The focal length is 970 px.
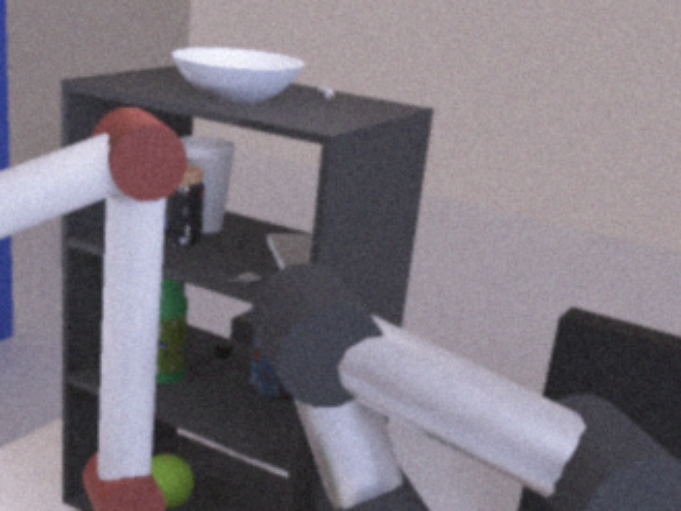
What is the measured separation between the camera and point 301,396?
908 mm

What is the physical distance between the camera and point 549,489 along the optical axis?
87.0 cm

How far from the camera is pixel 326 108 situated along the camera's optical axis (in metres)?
1.14

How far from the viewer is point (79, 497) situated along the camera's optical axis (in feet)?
4.37

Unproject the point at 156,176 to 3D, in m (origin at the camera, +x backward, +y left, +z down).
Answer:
(-0.944, 0.179, -0.077)

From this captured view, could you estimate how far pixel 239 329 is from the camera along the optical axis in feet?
8.88

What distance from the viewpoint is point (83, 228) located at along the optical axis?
1226 millimetres

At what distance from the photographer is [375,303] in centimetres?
119.4

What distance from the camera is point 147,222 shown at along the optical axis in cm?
97.0

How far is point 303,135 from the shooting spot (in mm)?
1005

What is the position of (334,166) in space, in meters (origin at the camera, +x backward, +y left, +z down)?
(-1.010, 0.007, -0.091)
